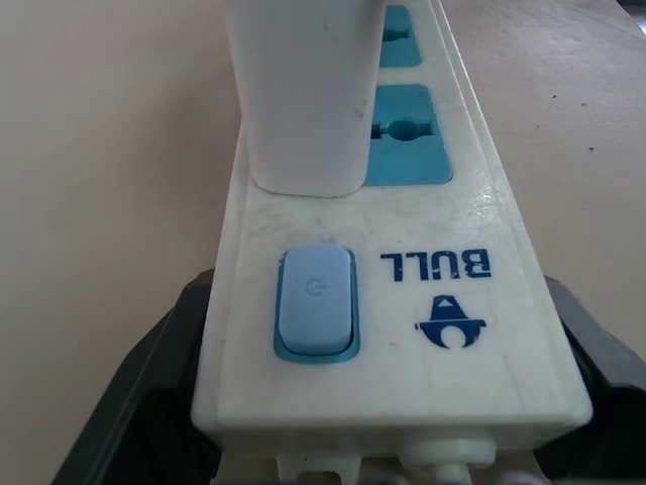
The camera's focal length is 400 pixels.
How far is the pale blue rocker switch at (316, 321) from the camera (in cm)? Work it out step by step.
Real size ~ 2.0 cm
Opposite edges: (316, 245), (316, 363)
Apparent size = 363 - 245 = 118 px
Depth = focal length * real size / apparent size = 400 * 2.0 / 118 = 6.8 cm
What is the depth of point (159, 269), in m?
0.109
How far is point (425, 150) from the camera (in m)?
0.085
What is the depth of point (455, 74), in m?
0.102
